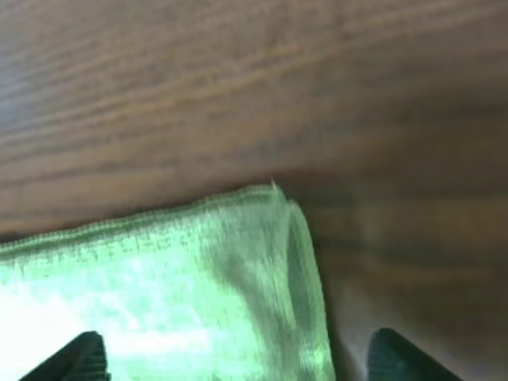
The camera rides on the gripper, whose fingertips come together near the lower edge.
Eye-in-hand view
What's the distance from my viewpoint to the cloth at x=187, y=279 (millimeters)? Leave out the unit.

166

Left or right: where is the cloth at x=187, y=279 relative to the jaws?

left

